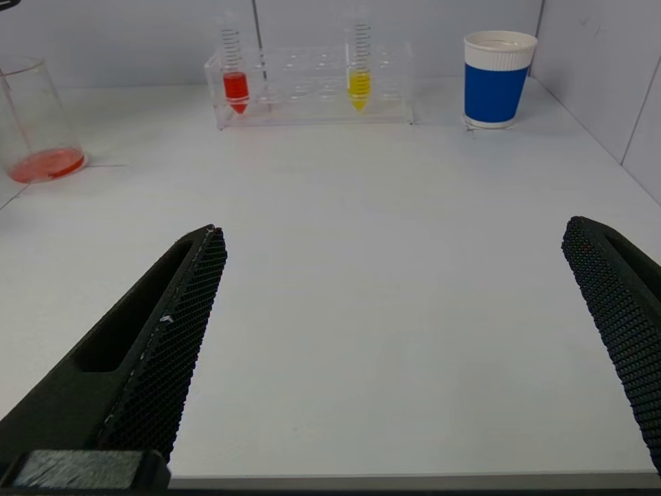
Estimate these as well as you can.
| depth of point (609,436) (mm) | 211 |
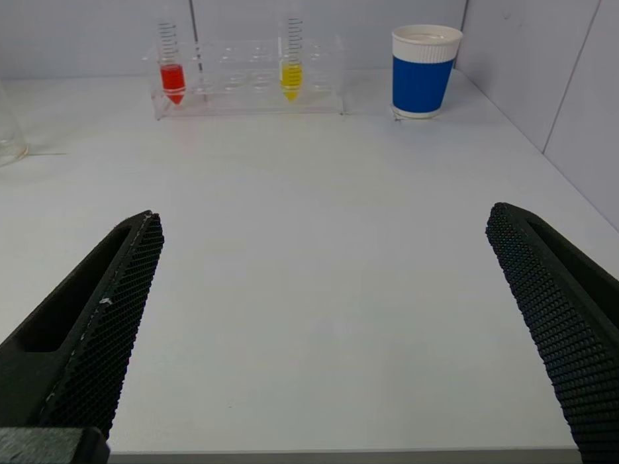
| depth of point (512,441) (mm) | 213 |
